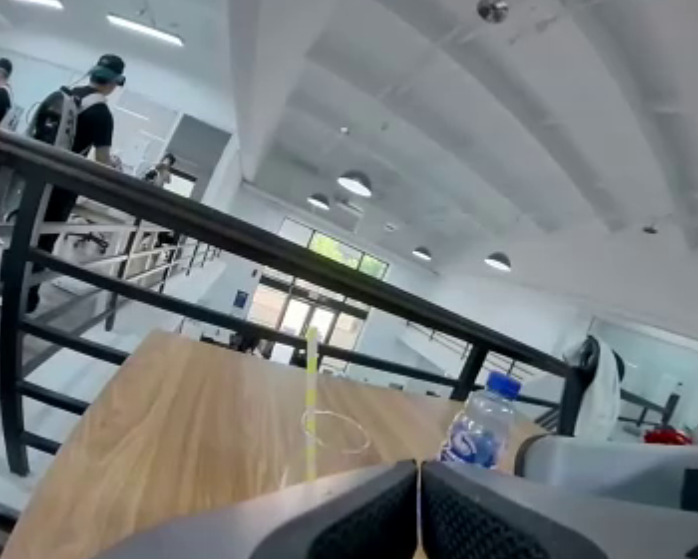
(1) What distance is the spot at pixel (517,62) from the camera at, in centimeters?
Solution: It's about 284.9cm away.
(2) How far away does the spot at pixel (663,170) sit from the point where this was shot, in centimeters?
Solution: The spot at pixel (663,170) sits about 264.1cm away.
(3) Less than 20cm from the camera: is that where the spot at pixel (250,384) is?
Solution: no
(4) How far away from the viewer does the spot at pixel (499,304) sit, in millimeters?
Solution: 7174mm from the camera.
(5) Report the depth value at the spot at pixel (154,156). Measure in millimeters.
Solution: Looks like 4976mm.
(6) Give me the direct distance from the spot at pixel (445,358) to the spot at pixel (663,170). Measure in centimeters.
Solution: About 665.5cm apart.
